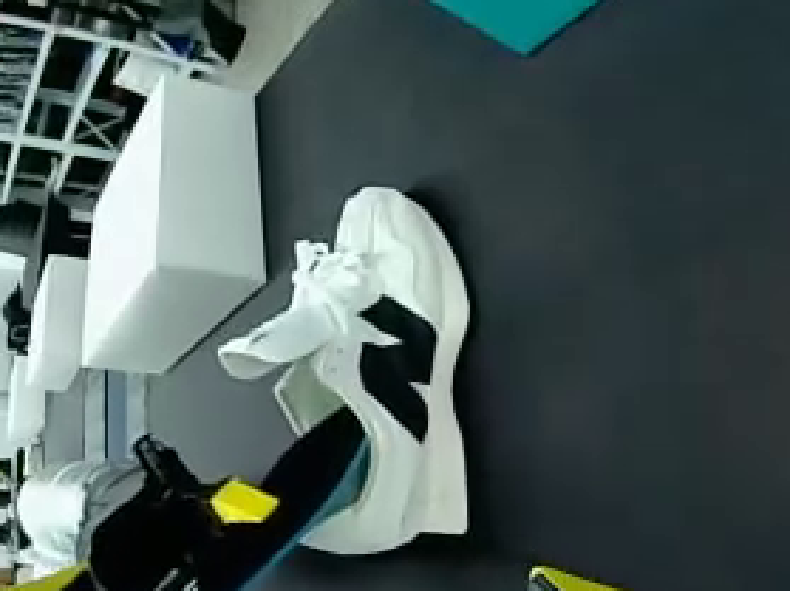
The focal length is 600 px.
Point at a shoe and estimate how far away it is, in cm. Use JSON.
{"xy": [369, 332], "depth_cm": 40.8}
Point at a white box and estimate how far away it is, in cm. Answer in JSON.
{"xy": [55, 352], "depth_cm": 157.1}
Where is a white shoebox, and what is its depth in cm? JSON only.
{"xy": [174, 244], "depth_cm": 64.3}
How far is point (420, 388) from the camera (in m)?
0.41
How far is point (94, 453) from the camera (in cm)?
145.4
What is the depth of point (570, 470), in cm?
34.1
